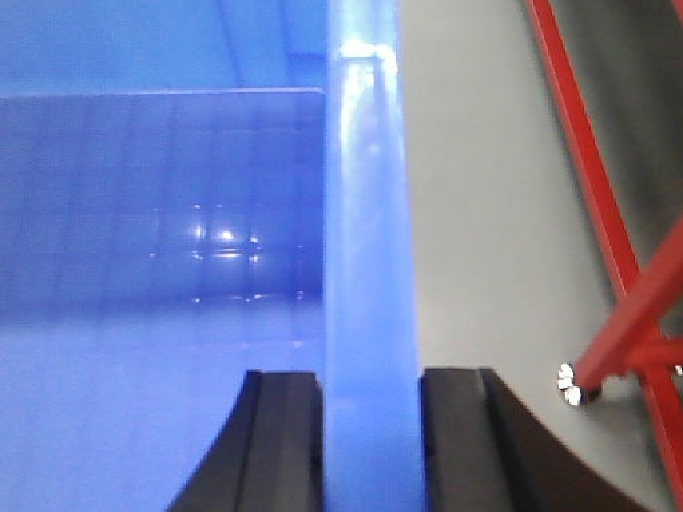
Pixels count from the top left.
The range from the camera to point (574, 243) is 42.3 inches.
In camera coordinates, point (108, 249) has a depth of 11.7 inches.
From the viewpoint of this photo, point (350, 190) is 4.6 inches away.
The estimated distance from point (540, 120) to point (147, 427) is 37.1 inches.
